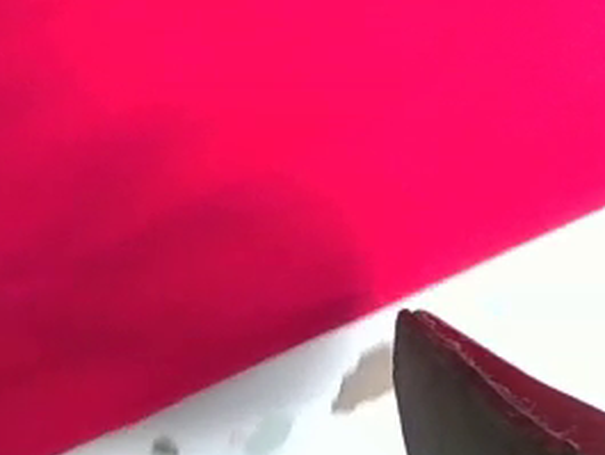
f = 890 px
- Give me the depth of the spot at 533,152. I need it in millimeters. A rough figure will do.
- 176 millimeters.
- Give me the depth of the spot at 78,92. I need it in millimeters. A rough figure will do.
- 147 millimeters.
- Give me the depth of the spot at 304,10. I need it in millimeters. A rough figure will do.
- 153 millimeters.
